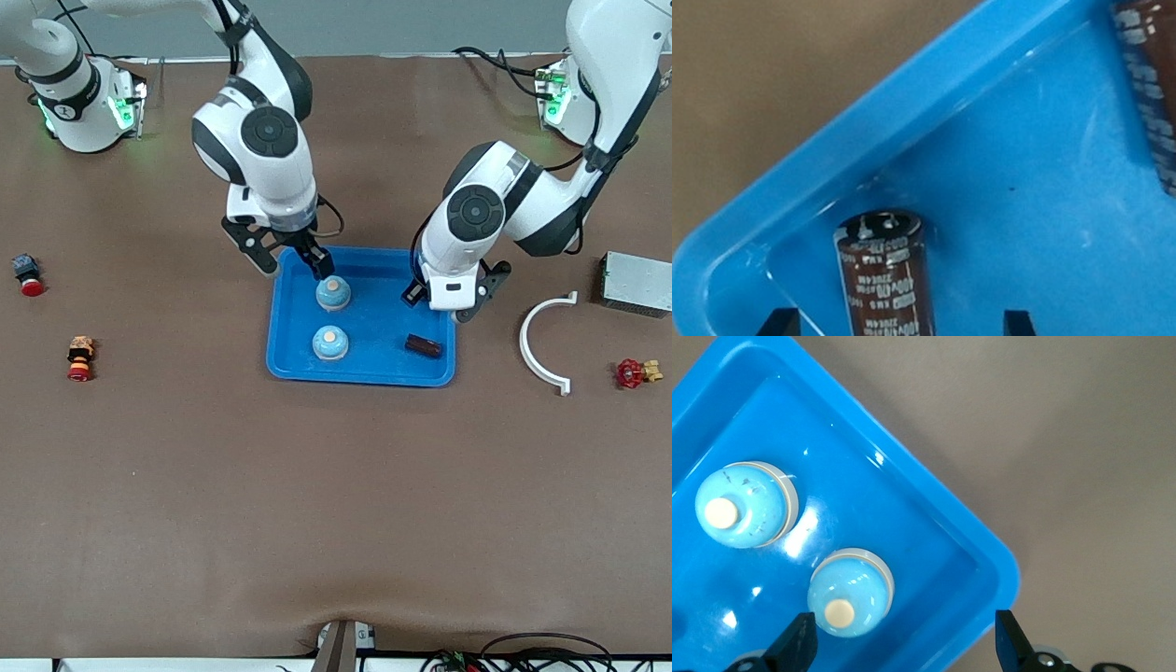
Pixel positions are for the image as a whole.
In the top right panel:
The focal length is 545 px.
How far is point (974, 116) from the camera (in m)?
0.182
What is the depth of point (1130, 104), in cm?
17.5
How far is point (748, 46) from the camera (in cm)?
18.6
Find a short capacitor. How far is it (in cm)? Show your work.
Pixel: (885, 286)
Edge pixels: (845, 295), (928, 281)
Size in the image = sqrt((928 - 845)^2 + (295 - 281)^2) = 84 px
Physical size: about 2.8 cm
Depth = focal length * physical size / size in the image = 545 * 2.8 / 84 = 18.2 cm
